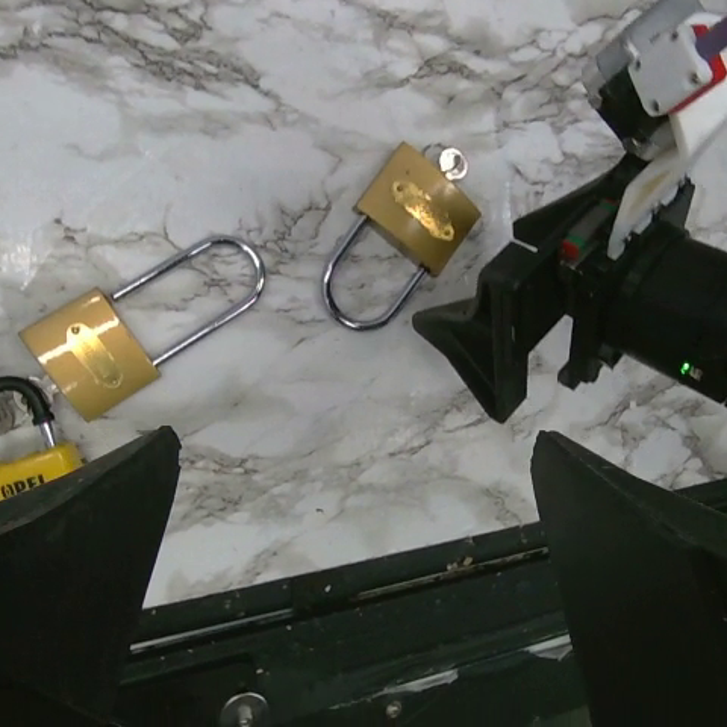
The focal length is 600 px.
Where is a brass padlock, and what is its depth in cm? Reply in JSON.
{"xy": [84, 347], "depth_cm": 30.1}
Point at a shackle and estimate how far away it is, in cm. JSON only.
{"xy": [23, 386], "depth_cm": 29.6}
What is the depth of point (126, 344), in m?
0.307
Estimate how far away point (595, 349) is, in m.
0.260
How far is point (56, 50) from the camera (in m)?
0.300
